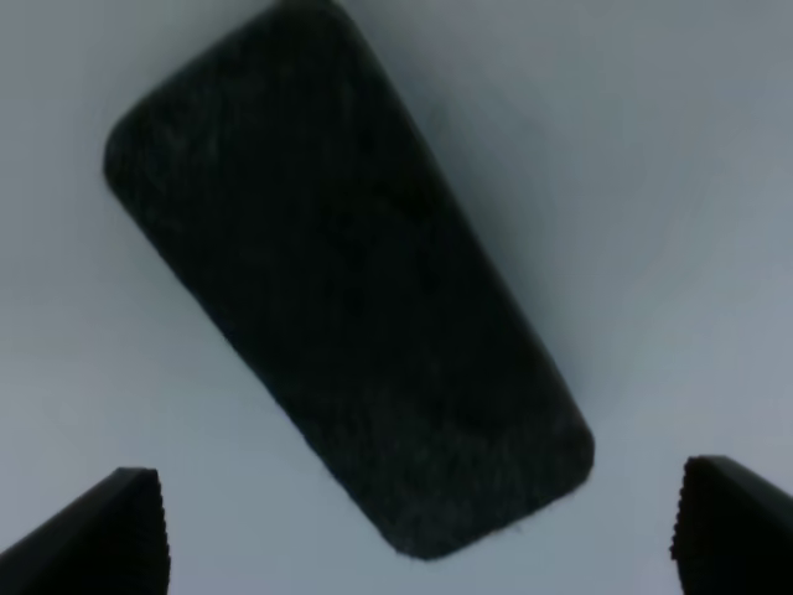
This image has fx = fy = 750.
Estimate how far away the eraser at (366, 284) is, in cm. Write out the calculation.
Real size: about 5.0 cm
Opposite edges: (246, 363), (466, 219)
Size in the image = sqrt((466 - 246)^2 + (363 - 219)^2) = 263 px
Depth = focal length * real size / size in the image = 750 * 5.0 / 263 = 14.3 cm
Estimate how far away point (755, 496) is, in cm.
10.3
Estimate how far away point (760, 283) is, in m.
0.170
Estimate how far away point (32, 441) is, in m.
0.171
